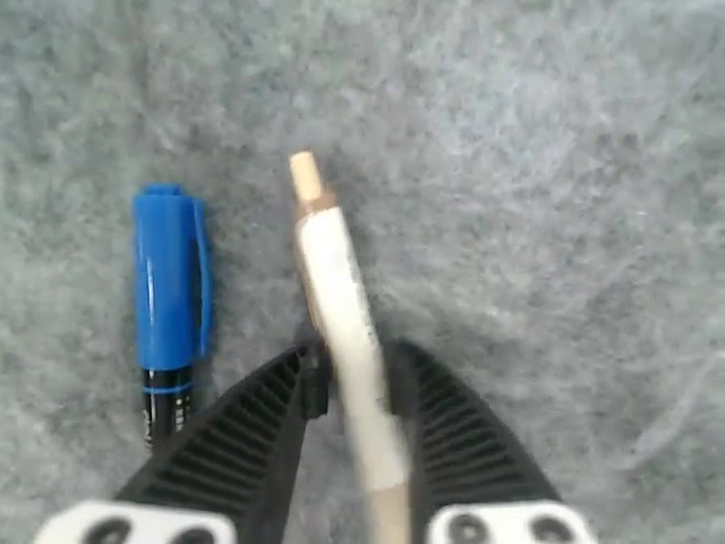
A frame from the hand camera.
So how far is point 139,32 from point 535,17? In centimeters, please. Roughly is fine. Say it as you would aloud.
Answer: nine centimetres
please estimate depth for point 139,32
In centimeters, please. Roughly is fine. Say it as you would aloud.
Answer: twelve centimetres
Along the viewing direction, how far away is point 23,115? In centimeters, please. Roughly is fine. Say it as you would aloud.
Answer: twelve centimetres
How much is the distance from point 613,124 to point 171,90? In centimeters, please. Roughly is fine. Say it as you would aloud.
Answer: ten centimetres
Judge whether point 171,90 lies more than 30 centimetres away from the camera.
Answer: no
Tell me the distance from the viewpoint to point 434,110. In centimeters, please. Roughly is fine. Say it as you would aloud.
Answer: twelve centimetres
So is point 535,17 further from the camera than 16 centimetres, would you say?
Answer: no
Quick one: depth of point 613,124? In centimeters, please. Roughly is fine. Say it as you would aloud.
Answer: twelve centimetres
